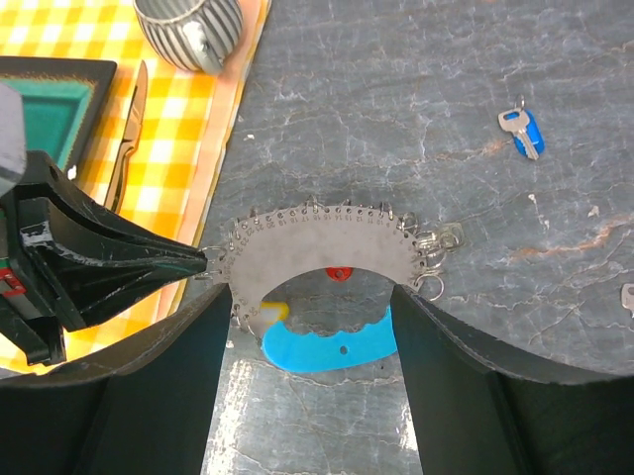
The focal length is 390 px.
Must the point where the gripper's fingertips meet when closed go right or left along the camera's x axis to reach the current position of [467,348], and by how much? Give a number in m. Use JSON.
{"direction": "right", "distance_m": 0.035}

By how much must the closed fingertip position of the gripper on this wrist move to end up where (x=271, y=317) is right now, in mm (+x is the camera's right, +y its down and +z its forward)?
(-28, 34, 122)

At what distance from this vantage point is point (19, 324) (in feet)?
0.566

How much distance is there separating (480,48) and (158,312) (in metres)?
0.395

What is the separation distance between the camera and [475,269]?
31.8cm

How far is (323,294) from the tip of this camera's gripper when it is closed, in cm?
18.6

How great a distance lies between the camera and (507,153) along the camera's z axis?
341mm

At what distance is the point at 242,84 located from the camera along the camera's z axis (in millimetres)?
405

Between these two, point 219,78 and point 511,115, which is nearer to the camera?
point 511,115

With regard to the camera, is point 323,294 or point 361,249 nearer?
point 361,249

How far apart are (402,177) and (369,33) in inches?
6.67

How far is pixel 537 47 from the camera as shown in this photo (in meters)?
0.366

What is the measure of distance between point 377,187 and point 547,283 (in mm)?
159

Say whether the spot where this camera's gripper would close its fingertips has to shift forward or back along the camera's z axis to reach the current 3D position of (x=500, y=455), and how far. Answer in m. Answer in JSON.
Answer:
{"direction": "back", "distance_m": 0.082}

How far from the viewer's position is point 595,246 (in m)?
0.307

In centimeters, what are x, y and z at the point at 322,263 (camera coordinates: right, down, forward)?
(0.5, 1.9, 28.5)

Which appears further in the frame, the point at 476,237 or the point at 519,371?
the point at 476,237

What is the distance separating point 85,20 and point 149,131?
20.0 cm

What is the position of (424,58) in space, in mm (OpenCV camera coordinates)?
(109, -179, 383)

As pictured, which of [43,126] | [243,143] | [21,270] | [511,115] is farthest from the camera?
[43,126]

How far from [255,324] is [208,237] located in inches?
5.23

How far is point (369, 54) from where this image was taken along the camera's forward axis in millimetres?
395

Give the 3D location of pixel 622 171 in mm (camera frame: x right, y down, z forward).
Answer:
(256, -56, 320)

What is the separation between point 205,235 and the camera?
368 millimetres

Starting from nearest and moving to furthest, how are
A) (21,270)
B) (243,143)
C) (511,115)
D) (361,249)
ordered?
(21,270)
(361,249)
(511,115)
(243,143)

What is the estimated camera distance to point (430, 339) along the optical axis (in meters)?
0.101

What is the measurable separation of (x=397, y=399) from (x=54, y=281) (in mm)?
245
